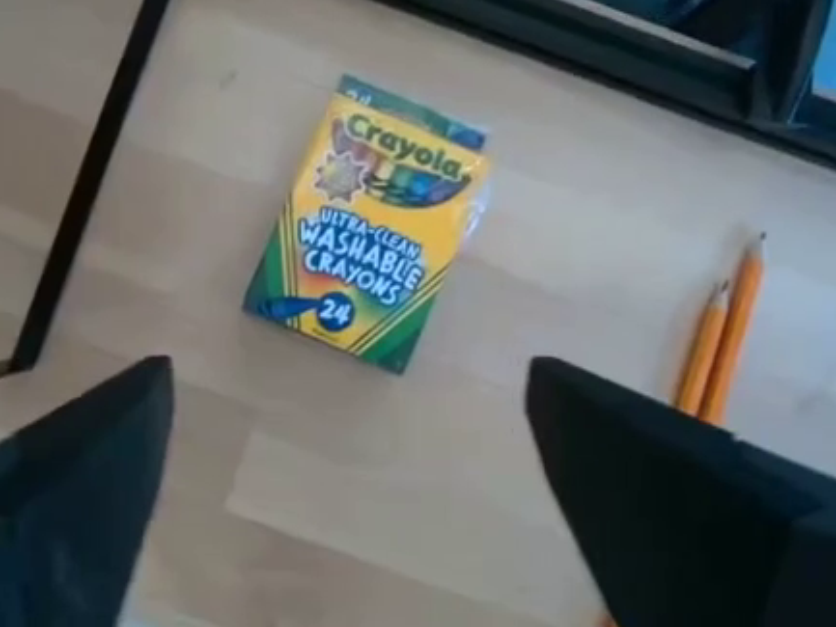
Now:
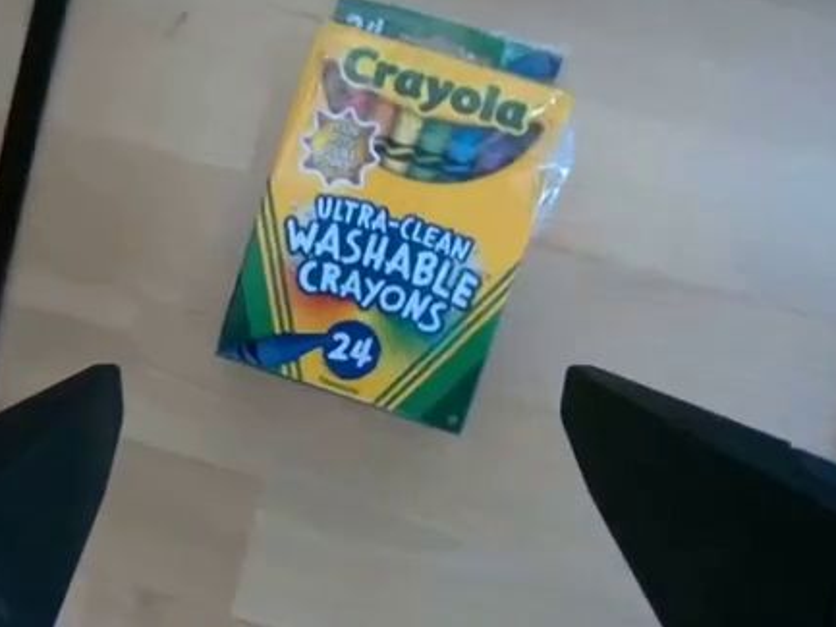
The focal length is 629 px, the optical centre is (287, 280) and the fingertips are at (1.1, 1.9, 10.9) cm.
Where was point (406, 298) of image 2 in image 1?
[375, 280]
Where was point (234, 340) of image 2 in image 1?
[256, 299]
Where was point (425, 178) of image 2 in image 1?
[393, 203]
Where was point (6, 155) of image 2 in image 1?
[90, 156]
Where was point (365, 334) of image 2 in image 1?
[346, 302]
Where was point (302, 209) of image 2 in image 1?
[310, 214]
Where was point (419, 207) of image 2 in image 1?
[388, 221]
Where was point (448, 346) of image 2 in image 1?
[399, 314]
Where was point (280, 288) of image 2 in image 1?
[291, 266]
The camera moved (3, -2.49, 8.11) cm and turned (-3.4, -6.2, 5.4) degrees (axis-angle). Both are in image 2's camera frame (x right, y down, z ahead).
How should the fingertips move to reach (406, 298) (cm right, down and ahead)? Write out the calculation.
In image 1: (375, 280)
Lens distortion: small
Without the rotation = (375, 280) rotated by (3.4, 6.2, -5.4) degrees = (444, 231)
Parallax in y = 231 - 298 = -67 px
Pixels from centre = 231 - 280 = -49 px
Depth = (focal length · move down - pixels from centre · move ahead) / parallax = (629 · (-2.49) - (-49) · 8.11) / (-67) = (-1566.21 - (-397.39)) / (-67) = -1168.82 / (-67) = 17.4 cm
Right of the camera = (x - centre x) · depth / focal length = (406 - 287) · 17.4 / 629 = 3.3 cm
Down from the camera = (y - centre y) · depth / focal length = (298 - 280) · 17.4 / 629 = 0.5 cm
From the fingertips = (right, down, depth) - fingertips = (3.3, 0.5, 17.4) - (1.1, 1.9, 10.9) = (2.2, -1.4, 6.5) cm
Between the fingers? no
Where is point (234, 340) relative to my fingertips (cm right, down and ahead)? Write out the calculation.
In image 1: (256, 299)
Lens distortion: small
Without the rotation = (256, 299) rotated by (3.4, 6.2, -5.4) degrees = (324, 261)
Parallax in x = 324 - 234 = 90 px
Pixels from centre = 324 - 287 = 37 px
Depth = (focal length · move right - pixels from centre · move ahead) / parallax = (629 · 3 - 37 · 8.11) / 90 = (1887 - 300.07) / 90 = 1586.93 / 90 = 17.6 cm
Right of the camera = (x - centre x) · depth / focal length = (234 - 287) · 17.6 / 629 = -1.5 cm
Down from the camera = (y - centre y) · depth / focal length = (340 - 280) · 17.6 / 629 = 1.7 cm
From the fingertips = (right, down, depth) - fingertips = (-1.5, 1.7, 17.6) - (1.1, 1.9, 10.9) = (-2.6, -0.2, 6.7) cm
Between the fingers? no
